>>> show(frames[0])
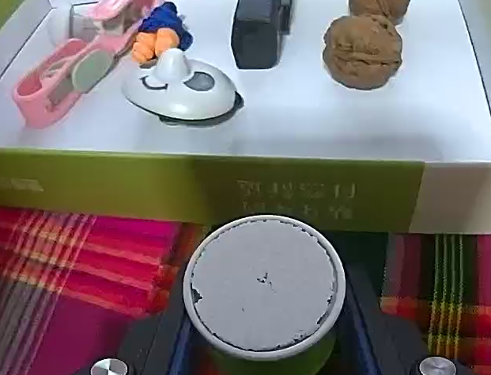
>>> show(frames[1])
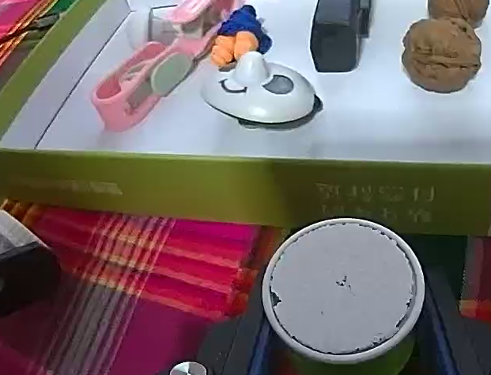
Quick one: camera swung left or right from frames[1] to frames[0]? right
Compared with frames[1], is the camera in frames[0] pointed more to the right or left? right
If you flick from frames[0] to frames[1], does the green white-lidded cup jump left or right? right
